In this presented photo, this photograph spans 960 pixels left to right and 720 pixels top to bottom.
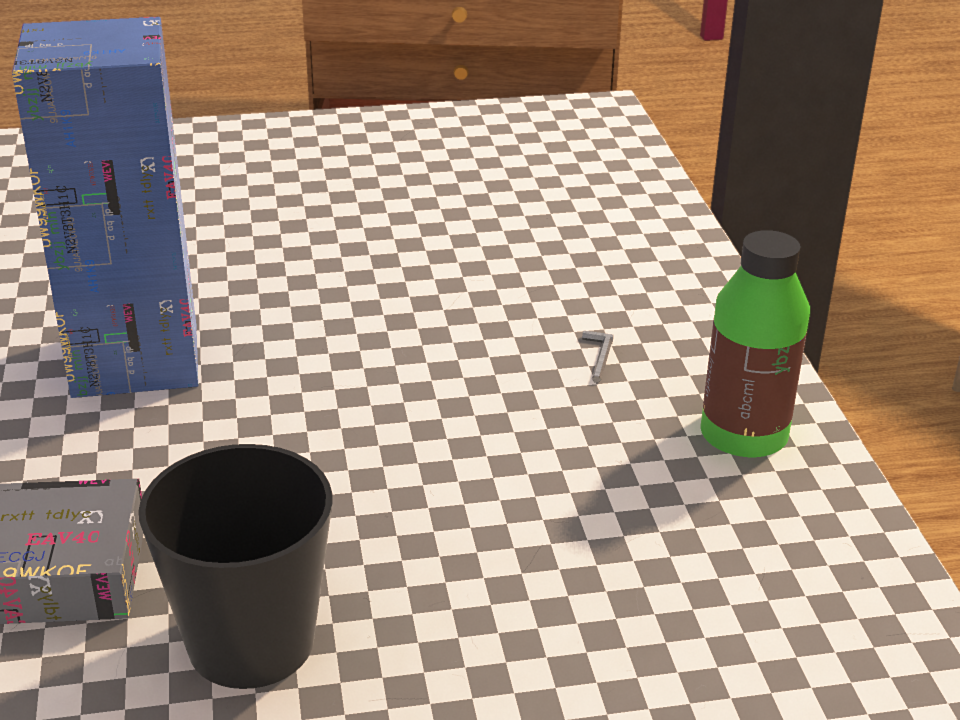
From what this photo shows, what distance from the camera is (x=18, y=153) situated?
1120mm

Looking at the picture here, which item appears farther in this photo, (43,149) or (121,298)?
(121,298)

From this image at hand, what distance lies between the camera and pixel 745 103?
2.10 m

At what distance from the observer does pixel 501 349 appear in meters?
0.90

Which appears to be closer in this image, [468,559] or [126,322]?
[468,559]

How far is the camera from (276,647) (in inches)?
25.62

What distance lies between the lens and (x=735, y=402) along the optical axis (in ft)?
2.61

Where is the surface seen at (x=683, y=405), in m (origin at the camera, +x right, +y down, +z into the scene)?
(0.121, 0.027, 0.855)

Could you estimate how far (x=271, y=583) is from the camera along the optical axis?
0.62 meters

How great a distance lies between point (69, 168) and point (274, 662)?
29.5cm

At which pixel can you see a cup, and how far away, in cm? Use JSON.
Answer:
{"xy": [234, 523], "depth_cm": 69.0}

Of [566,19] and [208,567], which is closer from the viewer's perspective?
[208,567]

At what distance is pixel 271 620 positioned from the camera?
0.64 m

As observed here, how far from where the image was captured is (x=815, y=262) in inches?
89.77

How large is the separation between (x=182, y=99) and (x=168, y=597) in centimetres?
294.3

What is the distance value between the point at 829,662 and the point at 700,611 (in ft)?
0.22

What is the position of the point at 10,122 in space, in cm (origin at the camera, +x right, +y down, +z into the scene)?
(-108.6, -54.9, 331.9)

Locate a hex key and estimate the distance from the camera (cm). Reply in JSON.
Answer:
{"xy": [602, 353], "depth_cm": 89.0}

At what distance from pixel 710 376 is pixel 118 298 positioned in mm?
339
